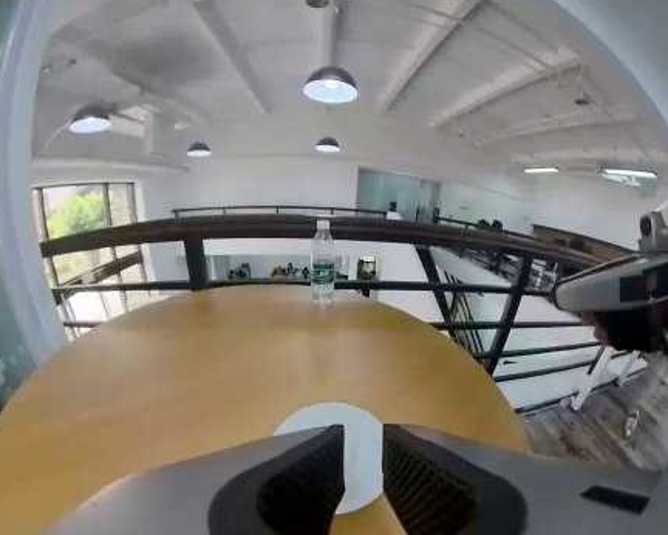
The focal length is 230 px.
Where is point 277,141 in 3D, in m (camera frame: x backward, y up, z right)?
(-5.809, 3.280, -1.475)

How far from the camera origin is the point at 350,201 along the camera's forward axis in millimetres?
6413

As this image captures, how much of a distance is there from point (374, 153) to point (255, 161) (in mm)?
3100

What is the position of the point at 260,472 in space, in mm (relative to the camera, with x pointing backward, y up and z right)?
(-57, -66, -26)

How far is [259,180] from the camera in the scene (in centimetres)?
611.2

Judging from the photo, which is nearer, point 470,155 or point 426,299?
point 426,299

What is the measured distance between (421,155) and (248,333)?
6.86 meters

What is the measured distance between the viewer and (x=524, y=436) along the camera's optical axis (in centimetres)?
21.8

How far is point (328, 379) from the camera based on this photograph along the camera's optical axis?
36.7 centimetres

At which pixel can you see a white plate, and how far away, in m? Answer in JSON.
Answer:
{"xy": [330, 415], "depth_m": 0.285}

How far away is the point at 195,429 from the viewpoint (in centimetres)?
25.3

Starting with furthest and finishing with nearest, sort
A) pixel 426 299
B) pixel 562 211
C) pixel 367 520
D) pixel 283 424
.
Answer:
pixel 562 211, pixel 426 299, pixel 283 424, pixel 367 520

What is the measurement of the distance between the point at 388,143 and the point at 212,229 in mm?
6310

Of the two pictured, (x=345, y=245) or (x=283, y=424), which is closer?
(x=283, y=424)

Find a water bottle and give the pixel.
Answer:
(322, 260)

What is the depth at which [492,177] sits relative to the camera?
610.0cm

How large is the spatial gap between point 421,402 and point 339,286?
56.9cm

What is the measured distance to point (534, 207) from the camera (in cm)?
591.9

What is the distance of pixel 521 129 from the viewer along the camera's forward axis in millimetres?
4063
